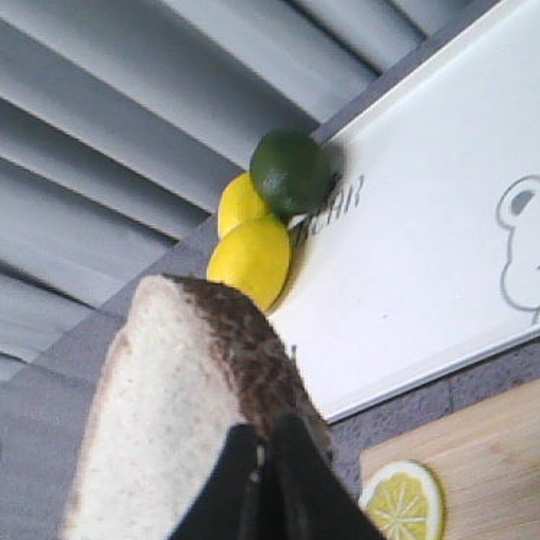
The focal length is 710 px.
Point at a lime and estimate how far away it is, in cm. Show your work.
Position in the image: (289, 168)
Opposite edges: (259, 142), (320, 203)
Span in the image = √((320 - 259)² + (203 - 142)²) = 86 px
Physical span ≈ 7.2 cm
Distance = focal length · physical span / span in the image = 710 · 7.2 / 86 = 59.4 cm
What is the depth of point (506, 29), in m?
0.500
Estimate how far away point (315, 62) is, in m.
0.613
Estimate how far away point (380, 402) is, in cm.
44.4
